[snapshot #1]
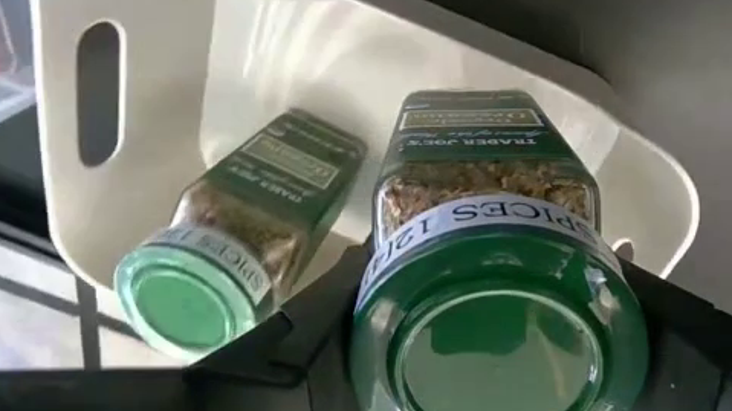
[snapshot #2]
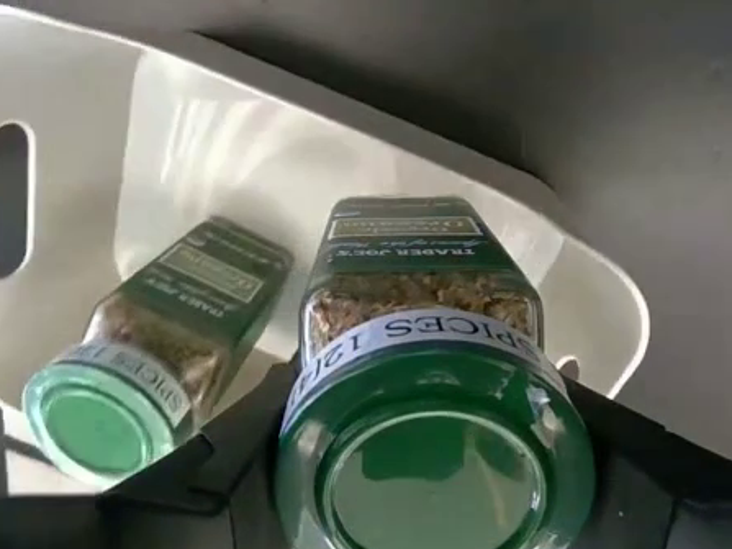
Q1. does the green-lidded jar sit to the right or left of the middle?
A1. left

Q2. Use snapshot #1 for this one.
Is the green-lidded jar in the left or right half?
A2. left

